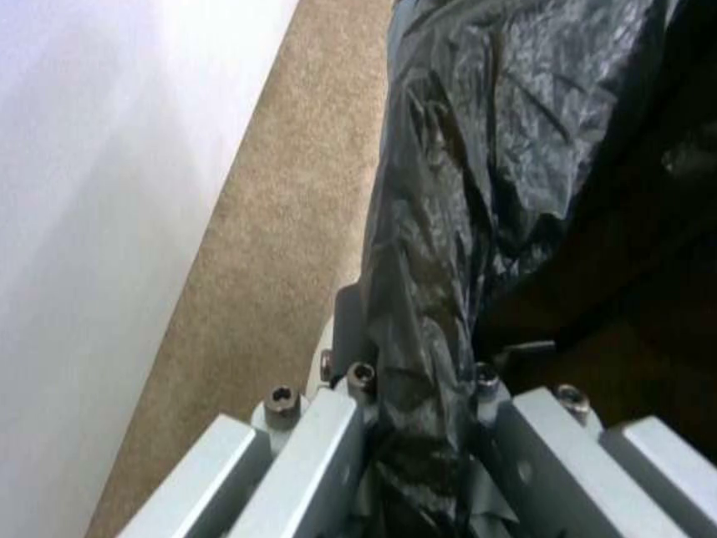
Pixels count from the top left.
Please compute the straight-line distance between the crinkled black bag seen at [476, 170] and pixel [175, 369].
Around 333mm
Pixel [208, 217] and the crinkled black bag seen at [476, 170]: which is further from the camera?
Pixel [208, 217]
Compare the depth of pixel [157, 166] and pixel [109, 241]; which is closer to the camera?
Pixel [109, 241]
